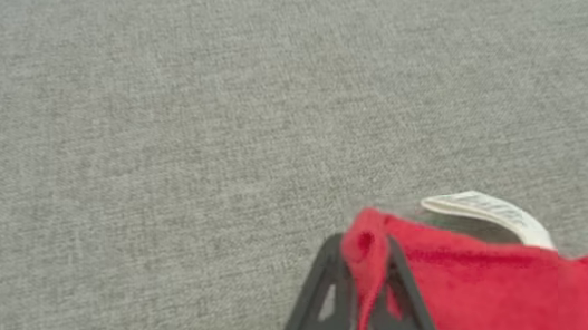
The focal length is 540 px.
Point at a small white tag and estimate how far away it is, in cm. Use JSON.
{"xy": [464, 204], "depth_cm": 14.4}
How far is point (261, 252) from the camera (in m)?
0.14
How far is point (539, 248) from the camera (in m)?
0.14
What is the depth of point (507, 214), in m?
0.14
